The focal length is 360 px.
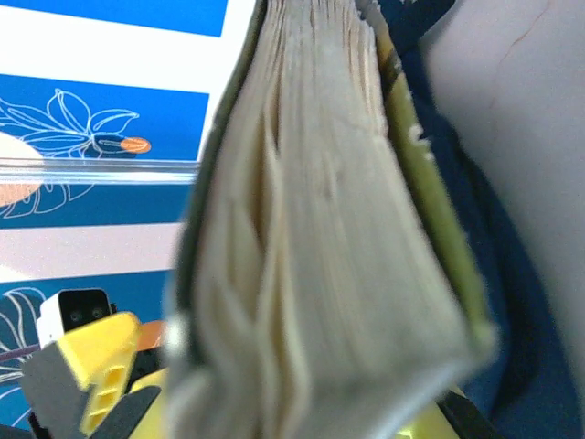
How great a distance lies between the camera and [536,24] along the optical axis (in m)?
0.220

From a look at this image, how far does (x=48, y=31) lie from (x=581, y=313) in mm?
646

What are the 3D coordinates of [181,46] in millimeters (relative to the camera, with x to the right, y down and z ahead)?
(-164, -260, 536)

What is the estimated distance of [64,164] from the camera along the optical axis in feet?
2.502

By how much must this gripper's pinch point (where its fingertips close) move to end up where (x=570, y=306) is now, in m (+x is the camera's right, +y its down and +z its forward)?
(0.161, 0.017, 0.112)

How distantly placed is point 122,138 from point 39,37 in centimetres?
25.6

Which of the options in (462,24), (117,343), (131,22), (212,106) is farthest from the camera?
(212,106)

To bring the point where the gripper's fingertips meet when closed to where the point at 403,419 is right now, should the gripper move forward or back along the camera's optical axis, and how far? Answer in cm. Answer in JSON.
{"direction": "back", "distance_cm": 3.7}

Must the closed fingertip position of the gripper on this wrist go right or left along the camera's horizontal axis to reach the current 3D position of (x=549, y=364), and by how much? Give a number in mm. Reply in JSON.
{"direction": "right", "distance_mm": 150}

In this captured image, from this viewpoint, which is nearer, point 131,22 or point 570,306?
point 570,306

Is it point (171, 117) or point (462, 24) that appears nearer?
point (462, 24)

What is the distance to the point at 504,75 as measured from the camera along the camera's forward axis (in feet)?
0.790

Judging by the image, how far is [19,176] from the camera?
740 millimetres

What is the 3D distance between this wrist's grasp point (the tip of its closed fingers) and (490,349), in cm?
17.6

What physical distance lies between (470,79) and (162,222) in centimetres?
70.0

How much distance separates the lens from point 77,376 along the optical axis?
6.98 inches

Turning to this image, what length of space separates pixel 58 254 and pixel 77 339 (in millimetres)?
643

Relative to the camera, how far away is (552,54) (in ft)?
0.693

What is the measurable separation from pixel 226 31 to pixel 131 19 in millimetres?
128

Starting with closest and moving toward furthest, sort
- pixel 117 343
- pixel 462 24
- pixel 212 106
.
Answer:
pixel 117 343, pixel 462 24, pixel 212 106

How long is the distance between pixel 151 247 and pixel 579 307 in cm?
74.9

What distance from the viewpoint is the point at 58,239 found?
28.74 inches

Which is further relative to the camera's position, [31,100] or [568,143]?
[31,100]

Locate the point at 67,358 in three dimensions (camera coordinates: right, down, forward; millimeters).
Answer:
(-114, 71, 182)

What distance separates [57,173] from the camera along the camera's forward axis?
2.485ft

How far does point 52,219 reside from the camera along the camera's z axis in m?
0.739

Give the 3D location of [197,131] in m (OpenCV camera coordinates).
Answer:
(-0.192, -0.183, 0.743)
